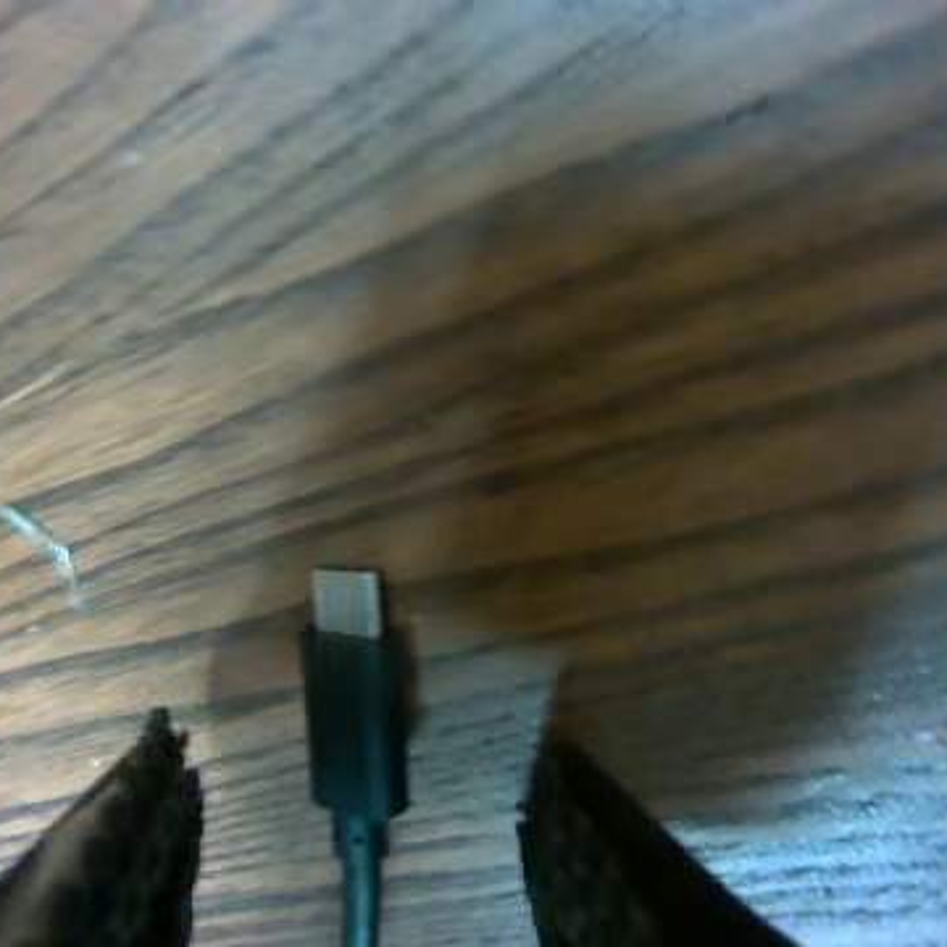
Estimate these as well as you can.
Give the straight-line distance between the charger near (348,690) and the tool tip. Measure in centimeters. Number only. 1.2
